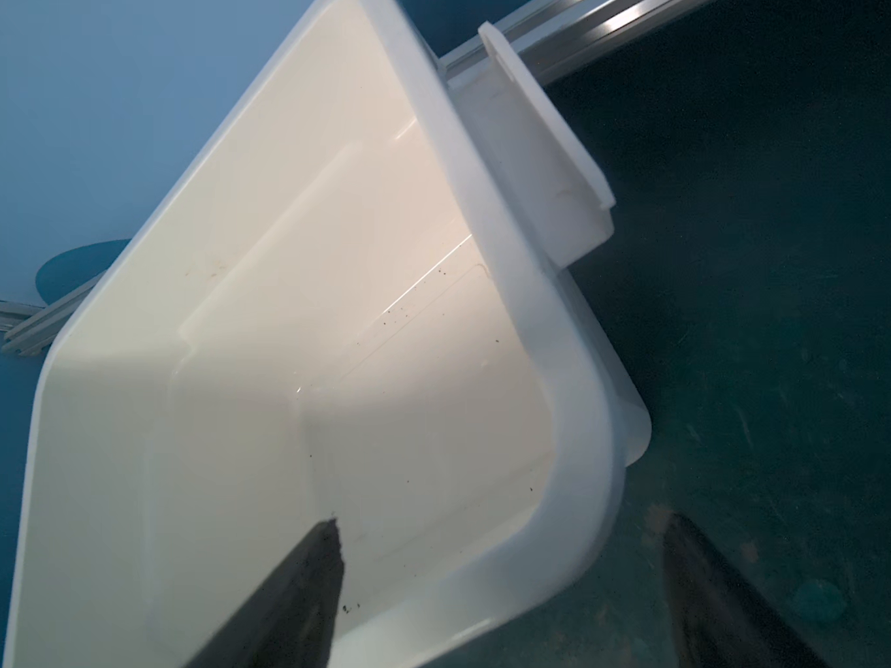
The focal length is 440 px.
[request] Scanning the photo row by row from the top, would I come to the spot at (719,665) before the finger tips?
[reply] No.
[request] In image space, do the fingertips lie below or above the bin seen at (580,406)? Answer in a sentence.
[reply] In the picture, the fingertips are below the bin seen at (580,406).
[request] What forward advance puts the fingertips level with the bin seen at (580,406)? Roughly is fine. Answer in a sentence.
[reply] Looking down the gripper's axis, the fingertips are behind the bin seen at (580,406) by 1 centimetre.
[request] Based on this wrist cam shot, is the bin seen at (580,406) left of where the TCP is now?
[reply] No.
